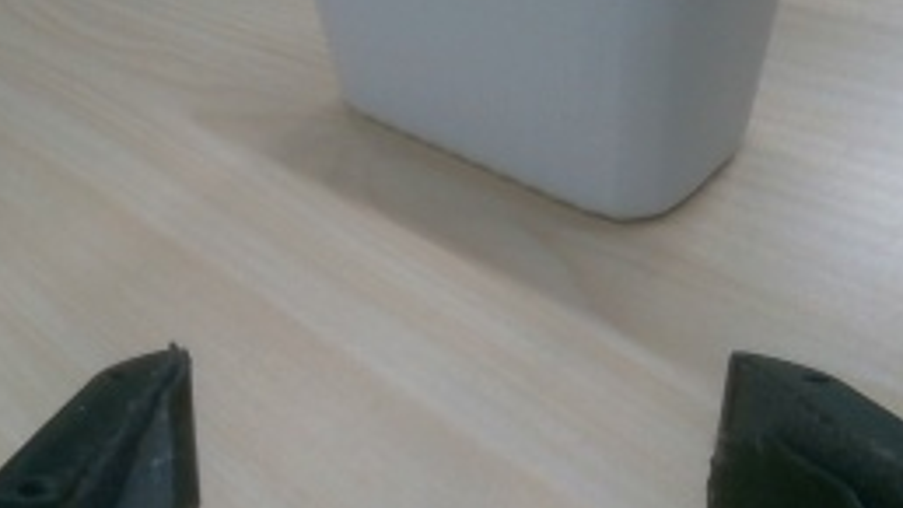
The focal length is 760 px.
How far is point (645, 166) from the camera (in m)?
0.211
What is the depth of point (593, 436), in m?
0.187
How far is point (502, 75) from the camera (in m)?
0.217
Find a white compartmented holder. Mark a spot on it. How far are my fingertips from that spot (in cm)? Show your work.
Where the fingertips would meet: at (443, 387), depth ≈ 11.2 cm
White compartmented holder: at (551, 43), depth ≈ 19.6 cm
Forward = object depth − fingertip depth = 19.6 − 11.2 = 8.4 cm
Right of the fingertips ≈ 3.4 cm
Down from the fingertips ≈ -8.4 cm
Straight-line distance = √(forward² + right² + down²) = √(8.4² + 3.4² + (-8.4)²) = 12.4 cm
